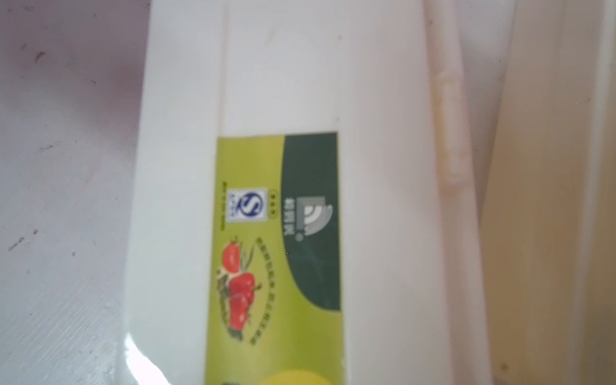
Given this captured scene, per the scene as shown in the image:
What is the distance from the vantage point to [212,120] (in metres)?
0.081

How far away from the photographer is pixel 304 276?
0.071m

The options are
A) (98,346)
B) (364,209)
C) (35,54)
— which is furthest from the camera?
(35,54)

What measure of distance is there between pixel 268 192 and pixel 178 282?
29 millimetres

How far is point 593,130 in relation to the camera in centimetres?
10.0

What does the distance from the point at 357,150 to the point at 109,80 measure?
0.192 metres

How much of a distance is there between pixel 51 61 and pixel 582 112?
27.5cm

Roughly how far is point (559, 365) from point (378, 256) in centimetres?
6.5

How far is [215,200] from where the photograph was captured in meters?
0.076

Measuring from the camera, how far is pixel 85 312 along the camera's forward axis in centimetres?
16.5

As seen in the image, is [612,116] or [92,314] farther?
[92,314]

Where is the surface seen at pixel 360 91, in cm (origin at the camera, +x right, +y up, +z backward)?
(1.3, 2.3, -8.1)

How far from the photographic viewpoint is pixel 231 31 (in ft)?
0.288

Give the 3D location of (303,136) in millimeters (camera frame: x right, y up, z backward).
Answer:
(-1, 12, -78)

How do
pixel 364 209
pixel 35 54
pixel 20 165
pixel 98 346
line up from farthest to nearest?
pixel 35 54 → pixel 20 165 → pixel 98 346 → pixel 364 209

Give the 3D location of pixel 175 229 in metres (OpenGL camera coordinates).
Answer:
(-0.031, -0.009, -0.075)

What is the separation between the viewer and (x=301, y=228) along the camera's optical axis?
0.238ft

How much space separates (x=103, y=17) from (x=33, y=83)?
0.189ft

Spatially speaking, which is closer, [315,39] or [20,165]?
[315,39]

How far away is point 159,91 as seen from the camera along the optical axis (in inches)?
3.35

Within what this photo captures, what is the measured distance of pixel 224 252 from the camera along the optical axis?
0.073 meters

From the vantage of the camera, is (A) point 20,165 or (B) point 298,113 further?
(A) point 20,165

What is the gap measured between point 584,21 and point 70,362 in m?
0.267
